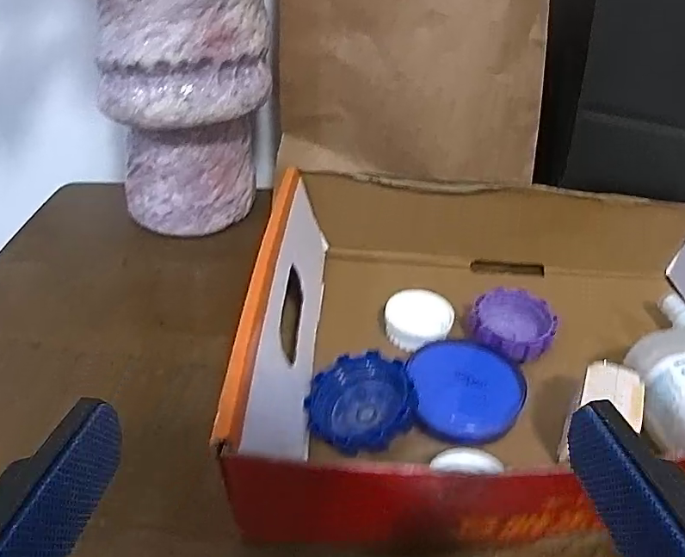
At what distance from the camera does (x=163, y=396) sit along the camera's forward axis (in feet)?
0.872

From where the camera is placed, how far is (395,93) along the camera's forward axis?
36.6cm

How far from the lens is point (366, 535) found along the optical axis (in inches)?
7.62

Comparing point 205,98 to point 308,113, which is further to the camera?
point 308,113

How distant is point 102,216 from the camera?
1.355 feet

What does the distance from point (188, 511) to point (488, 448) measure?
145 mm

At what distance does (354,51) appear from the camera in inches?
14.09

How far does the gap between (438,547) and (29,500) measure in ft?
0.589

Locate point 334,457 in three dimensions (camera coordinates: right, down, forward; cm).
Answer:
(-0.4, 8.4, 24.0)

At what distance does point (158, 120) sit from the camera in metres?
0.318

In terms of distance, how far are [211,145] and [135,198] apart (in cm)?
7.8

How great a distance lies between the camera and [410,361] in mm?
276

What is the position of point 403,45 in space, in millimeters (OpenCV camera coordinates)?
(43, -165, 349)

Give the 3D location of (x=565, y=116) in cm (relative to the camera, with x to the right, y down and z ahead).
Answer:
(15.8, -11.3, 33.9)

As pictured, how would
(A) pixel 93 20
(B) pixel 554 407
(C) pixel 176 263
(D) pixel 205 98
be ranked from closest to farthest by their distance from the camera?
(B) pixel 554 407 → (D) pixel 205 98 → (C) pixel 176 263 → (A) pixel 93 20

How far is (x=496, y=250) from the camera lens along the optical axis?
1.223ft

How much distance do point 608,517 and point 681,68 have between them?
347 mm

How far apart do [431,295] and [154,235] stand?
0.708 ft

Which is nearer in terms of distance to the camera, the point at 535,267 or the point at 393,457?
the point at 393,457

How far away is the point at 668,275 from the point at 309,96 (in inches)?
12.72

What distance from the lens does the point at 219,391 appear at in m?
0.272

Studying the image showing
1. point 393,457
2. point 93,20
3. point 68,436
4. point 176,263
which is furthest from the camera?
point 93,20

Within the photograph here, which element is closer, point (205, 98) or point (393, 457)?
point (393, 457)
